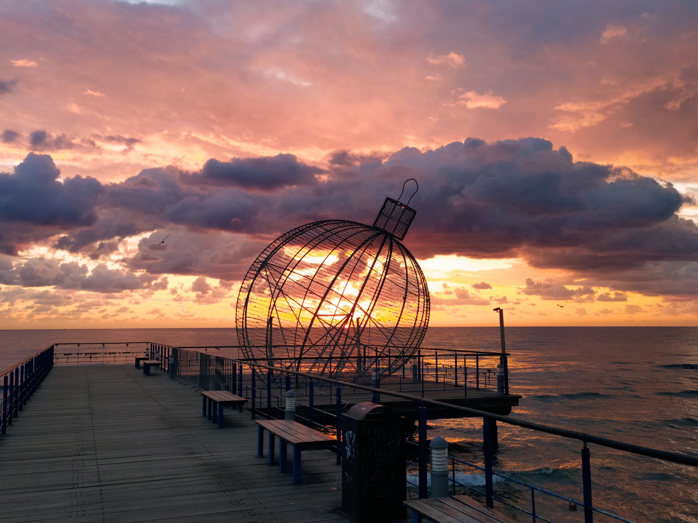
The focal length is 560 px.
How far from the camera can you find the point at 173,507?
647 centimetres

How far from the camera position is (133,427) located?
11.8 meters

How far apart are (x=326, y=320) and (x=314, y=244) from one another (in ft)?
9.13

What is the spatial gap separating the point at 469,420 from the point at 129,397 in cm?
2251

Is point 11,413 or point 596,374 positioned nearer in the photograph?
point 11,413

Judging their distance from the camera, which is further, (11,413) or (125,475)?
(11,413)

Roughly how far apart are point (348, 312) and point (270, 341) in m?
3.41

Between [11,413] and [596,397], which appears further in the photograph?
[596,397]

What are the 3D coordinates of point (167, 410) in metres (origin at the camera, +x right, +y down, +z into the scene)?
(-4.69, 3.85, 14.43)

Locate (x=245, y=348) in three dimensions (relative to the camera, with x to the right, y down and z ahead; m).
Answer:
(-4.02, 3.40, 21.70)

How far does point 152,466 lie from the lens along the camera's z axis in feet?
27.8

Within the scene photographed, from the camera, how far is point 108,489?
7.26m

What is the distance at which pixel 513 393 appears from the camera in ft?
161

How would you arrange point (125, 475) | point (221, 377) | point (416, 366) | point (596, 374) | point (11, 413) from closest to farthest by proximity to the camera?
point (125, 475) < point (11, 413) < point (221, 377) < point (416, 366) < point (596, 374)

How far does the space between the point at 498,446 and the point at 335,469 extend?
19519 millimetres

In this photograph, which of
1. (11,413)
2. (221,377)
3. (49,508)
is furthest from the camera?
(221,377)

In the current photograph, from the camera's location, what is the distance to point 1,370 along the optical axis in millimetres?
67910

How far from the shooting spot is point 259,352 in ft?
74.6

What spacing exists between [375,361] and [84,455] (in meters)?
12.5

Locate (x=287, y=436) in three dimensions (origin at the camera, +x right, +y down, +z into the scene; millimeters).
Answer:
(-808, 2291, 7300)

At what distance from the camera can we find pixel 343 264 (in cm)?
1850

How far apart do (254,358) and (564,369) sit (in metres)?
61.6

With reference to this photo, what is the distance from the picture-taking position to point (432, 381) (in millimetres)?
25319
